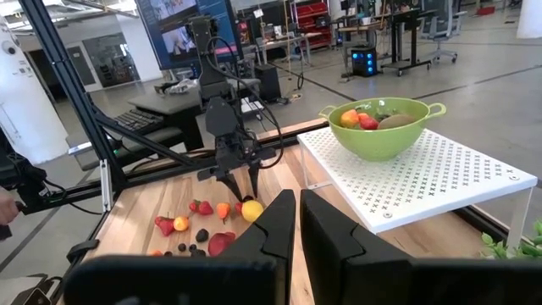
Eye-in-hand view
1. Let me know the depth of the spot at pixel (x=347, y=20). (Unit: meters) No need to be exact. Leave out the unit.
4.8
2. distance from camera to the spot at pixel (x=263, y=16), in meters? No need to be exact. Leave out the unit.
4.8
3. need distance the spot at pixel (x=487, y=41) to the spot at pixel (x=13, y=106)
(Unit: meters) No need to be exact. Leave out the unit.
7.3
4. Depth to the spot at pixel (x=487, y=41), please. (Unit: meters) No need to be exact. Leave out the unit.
4.9
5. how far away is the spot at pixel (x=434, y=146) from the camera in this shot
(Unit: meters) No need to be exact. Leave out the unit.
0.4
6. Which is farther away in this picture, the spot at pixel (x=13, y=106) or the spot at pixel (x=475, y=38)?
spot at pixel (x=475, y=38)
